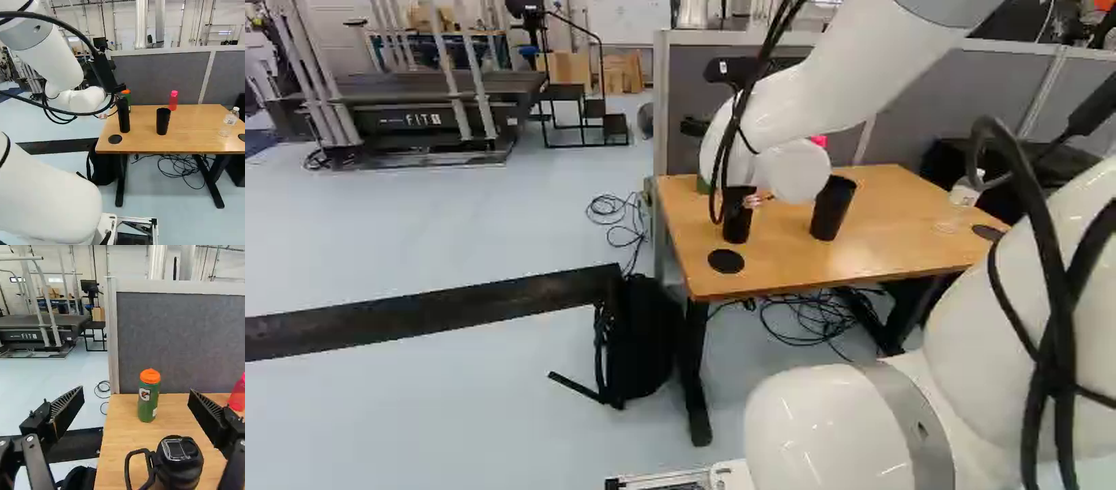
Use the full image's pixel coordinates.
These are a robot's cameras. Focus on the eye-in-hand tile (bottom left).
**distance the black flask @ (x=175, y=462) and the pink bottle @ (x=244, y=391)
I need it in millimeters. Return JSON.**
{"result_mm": 518}

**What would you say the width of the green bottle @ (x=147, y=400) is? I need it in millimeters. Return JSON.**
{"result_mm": 67}

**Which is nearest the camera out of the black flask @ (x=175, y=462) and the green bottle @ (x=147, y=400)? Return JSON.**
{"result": "black flask"}

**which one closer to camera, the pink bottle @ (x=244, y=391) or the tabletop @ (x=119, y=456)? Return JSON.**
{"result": "tabletop"}

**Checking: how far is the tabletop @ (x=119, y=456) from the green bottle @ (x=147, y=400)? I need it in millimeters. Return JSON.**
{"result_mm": 188}

